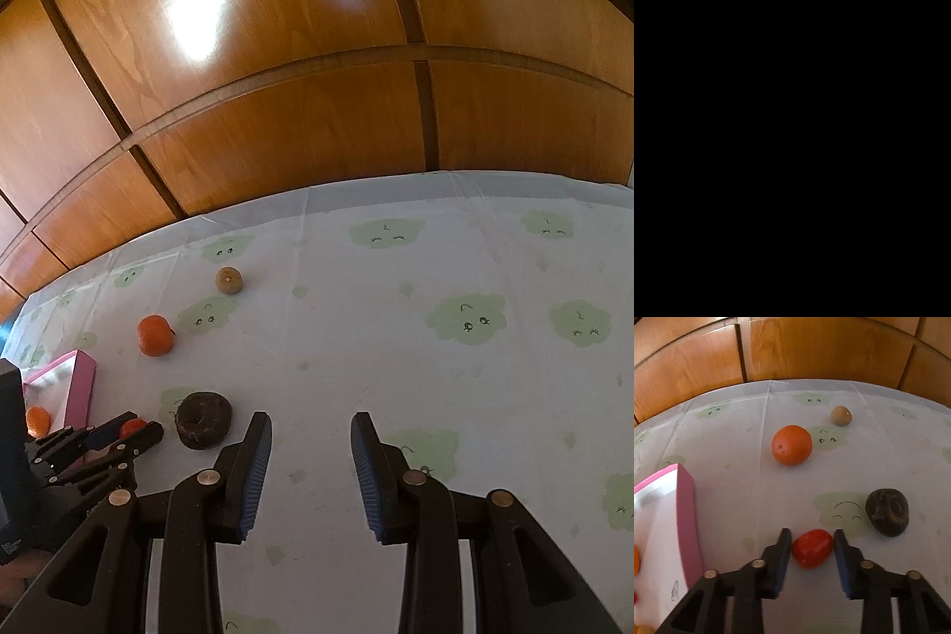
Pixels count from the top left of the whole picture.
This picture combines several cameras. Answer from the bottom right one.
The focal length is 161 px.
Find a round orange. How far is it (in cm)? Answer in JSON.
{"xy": [791, 445], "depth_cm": 13.6}
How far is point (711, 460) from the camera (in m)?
0.154
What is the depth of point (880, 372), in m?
0.279
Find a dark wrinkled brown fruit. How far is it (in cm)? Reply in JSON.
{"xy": [887, 515], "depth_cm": 11.4}
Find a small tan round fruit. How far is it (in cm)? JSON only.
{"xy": [841, 415], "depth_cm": 18.3}
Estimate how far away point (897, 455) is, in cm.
18.0
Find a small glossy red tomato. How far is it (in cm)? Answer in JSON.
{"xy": [812, 552], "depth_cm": 10.0}
